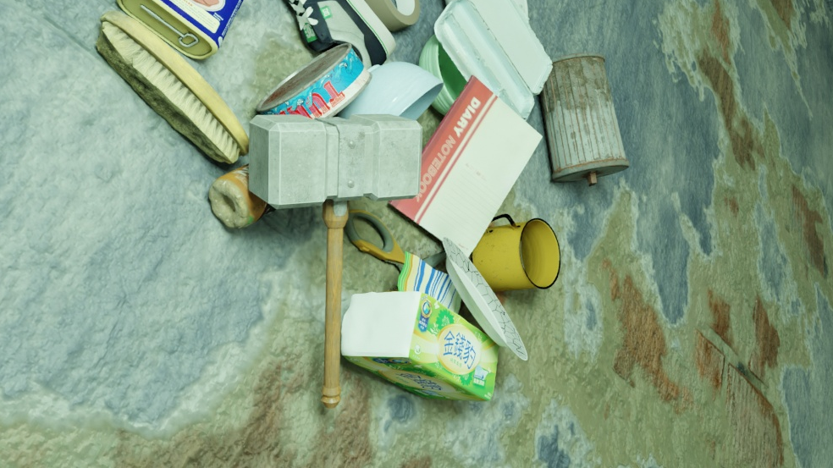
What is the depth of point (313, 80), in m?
0.86
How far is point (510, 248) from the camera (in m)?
1.08
